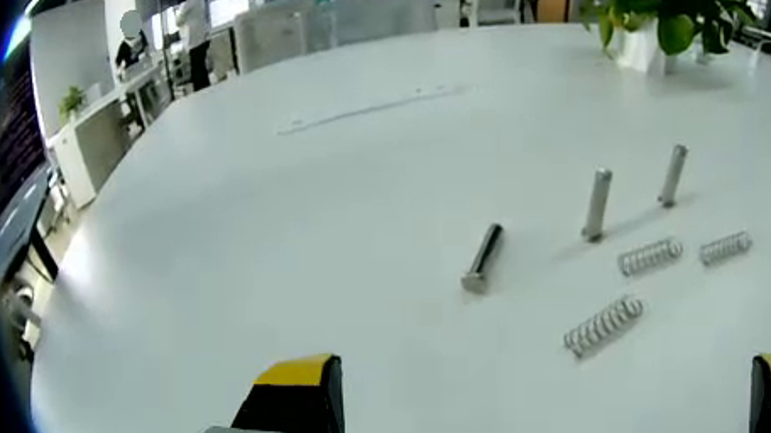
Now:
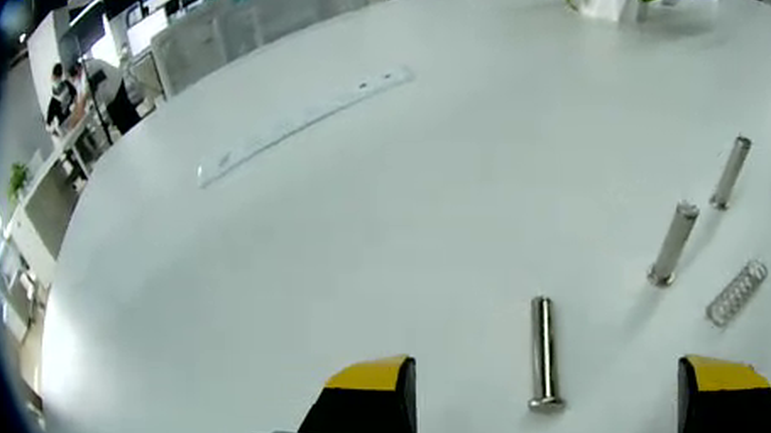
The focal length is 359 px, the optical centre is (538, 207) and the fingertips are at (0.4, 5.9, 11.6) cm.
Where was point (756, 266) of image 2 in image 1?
[673, 243]
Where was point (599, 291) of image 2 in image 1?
[544, 238]
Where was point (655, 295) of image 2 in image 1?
[585, 247]
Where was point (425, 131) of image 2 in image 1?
[459, 128]
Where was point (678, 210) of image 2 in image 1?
[597, 174]
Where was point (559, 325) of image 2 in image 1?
[502, 245]
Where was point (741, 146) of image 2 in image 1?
[679, 152]
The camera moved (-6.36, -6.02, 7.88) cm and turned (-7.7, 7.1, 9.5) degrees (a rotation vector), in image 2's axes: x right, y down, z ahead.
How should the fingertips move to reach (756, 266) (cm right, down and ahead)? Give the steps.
Same point in image 1: (673, 243)
Lens distortion: too large to triangulate
Estimated depth ≈ 19.1 cm
Right of the camera ≈ 13.5 cm
Down from the camera ≈ 3.6 cm
Offset = (right, down, depth) − fingertips = (13.5, 3.6, 19.1) − (0.4, 5.9, 11.6) = (13.1, -2.3, 7.5) cm
Would the fingertips close on that exact spot? no
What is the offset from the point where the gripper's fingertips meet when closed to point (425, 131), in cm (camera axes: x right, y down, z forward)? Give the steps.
Same point in image 1: (459, 128)
Lens distortion: small
With the camera's turn undone = (459, 128) rotated by (7.7, -7.1, -9.5) degrees = (390, 91)
Shift in y = 91 − 131 = -40 px
Pixels from centre = 91 − 207 = -116 px
Depth = (focal length × move down − pixels from centre × move ahead) ÷ shift = (359 × (-6.02) − (-116) × 7.88) ÷ (-40) = (-2161.18 − (-914.08)) ÷ (-40) = -1247.1 ÷ (-40) = 31.2 cm
Right of the camera ≈ -10.3 cm
Down from the camera ≈ -7.0 cm
Offset = (right, down, depth) − fingertips = (-10.3, -7.0, 31.2) − (0.4, 5.9, 11.6) = (-10.7, -12.9, 19.6) cm
Would the fingertips close on that exact spot? no
